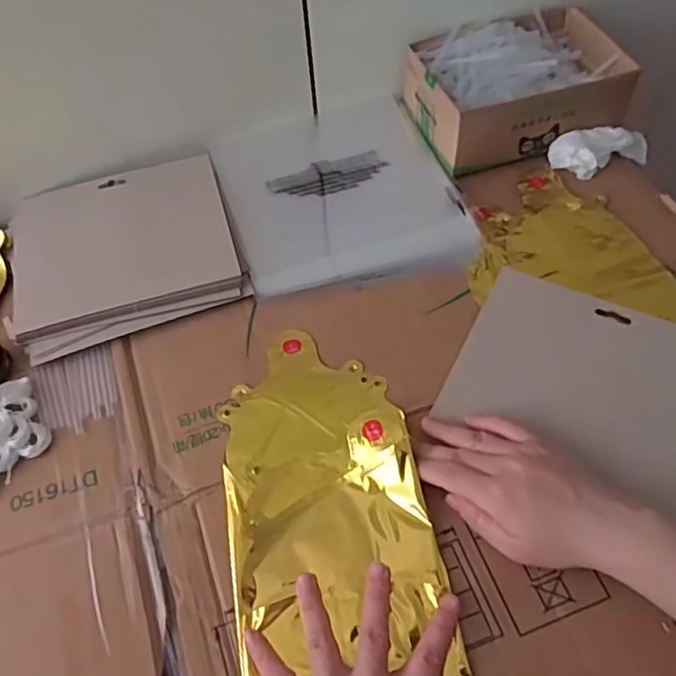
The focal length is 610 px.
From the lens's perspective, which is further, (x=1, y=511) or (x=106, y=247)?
(x=106, y=247)

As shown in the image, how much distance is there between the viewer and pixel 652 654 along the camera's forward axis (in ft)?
1.24

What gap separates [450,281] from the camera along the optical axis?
0.53 meters

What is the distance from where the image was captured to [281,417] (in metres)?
0.46

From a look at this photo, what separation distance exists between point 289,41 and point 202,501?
1.667 ft

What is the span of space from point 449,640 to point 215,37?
2.037ft

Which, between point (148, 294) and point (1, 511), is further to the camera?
point (148, 294)

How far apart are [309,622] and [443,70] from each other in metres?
0.49

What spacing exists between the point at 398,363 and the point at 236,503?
166 millimetres

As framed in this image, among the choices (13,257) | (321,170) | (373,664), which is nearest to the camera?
(373,664)

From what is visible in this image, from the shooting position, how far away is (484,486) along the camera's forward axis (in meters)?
0.39

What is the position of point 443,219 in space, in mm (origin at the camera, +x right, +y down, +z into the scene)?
(96, -109, 565)

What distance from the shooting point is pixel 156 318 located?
52.6cm

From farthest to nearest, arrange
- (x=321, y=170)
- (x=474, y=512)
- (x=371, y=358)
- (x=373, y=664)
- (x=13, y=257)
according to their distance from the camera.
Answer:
(x=321, y=170), (x=13, y=257), (x=371, y=358), (x=474, y=512), (x=373, y=664)

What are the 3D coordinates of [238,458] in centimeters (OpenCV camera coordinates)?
(-7.4, 8.9, 44.6)

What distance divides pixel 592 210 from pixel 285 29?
38.0 centimetres

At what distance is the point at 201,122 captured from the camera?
690 mm

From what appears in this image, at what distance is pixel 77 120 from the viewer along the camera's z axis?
2.076ft

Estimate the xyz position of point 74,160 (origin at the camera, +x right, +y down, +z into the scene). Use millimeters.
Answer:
(-277, -185, 638)

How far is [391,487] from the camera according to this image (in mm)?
420

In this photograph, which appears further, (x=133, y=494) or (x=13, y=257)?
(x=13, y=257)

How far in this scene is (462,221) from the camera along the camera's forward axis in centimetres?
55.9

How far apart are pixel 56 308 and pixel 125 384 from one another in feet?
0.34
